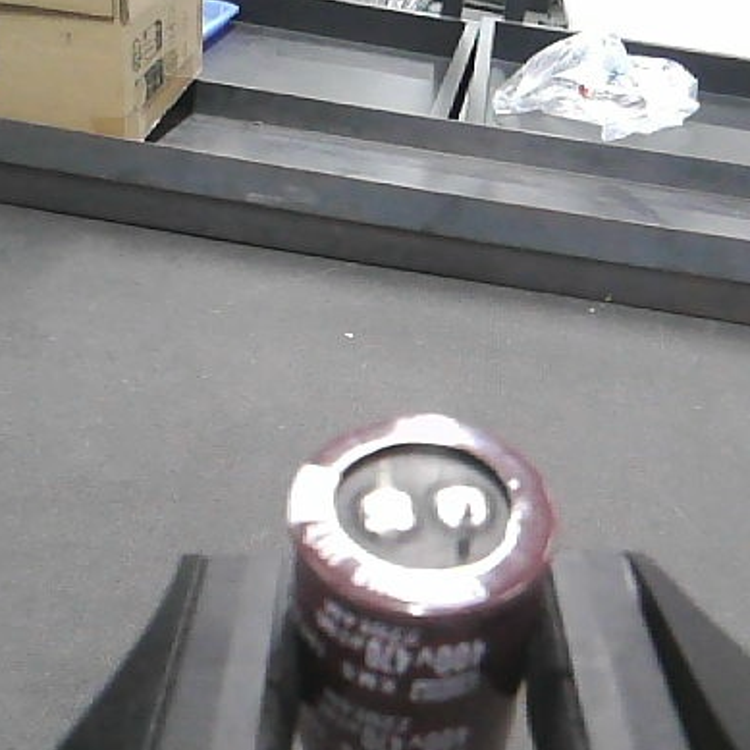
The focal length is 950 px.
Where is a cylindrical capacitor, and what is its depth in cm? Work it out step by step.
Pixel: (419, 519)
Opposite edges: (297, 618), (539, 605)
Apparent size = √((539 − 297)² + (618 − 605)²) = 242 px
Actual size ≈ 2.7 cm
Distance = focal length × actual size ÷ apparent size = 950 × 2.7 ÷ 242 = 10.6 cm
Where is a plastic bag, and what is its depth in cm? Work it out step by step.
Pixel: (587, 78)
Opposite edges: (523, 66), (696, 107)
Apparent size = √((696 − 523)² + (107 − 66)²) = 178 px
Actual size ≈ 27.3 cm
Distance = focal length × actual size ÷ apparent size = 950 × 27.3 ÷ 178 = 145.7 cm
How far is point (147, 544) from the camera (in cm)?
52.3
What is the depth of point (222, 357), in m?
0.679
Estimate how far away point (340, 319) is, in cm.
74.0
